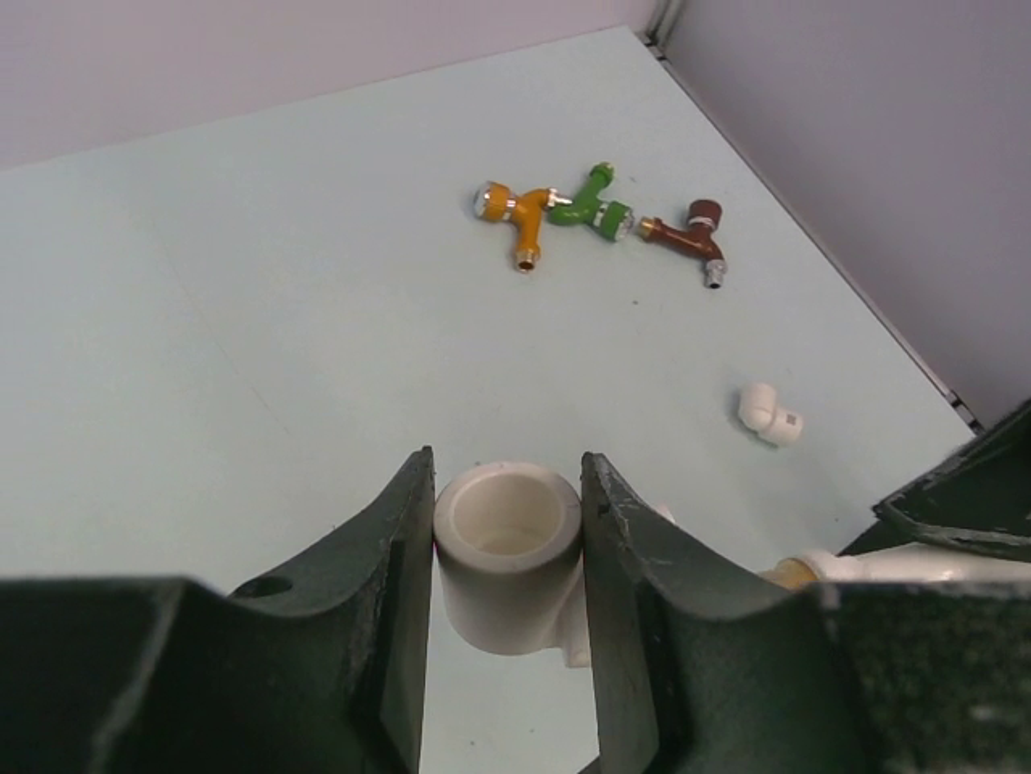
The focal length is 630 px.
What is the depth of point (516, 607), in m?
0.136
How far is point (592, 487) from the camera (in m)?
0.124
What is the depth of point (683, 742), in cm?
6.4
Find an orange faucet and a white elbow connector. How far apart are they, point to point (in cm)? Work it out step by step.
Orange faucet: pixel (495, 205), depth ≈ 65.1 cm
White elbow connector: pixel (778, 426), depth ≈ 61.2 cm
Offset in the image plane ≈ 35.8 cm
Depth offset = 65.1 − 61.2 = 3.9 cm
Distance = √(offset in the image plane² + depth offset²) = √(35.8² + 3.9²) = 36.0 cm
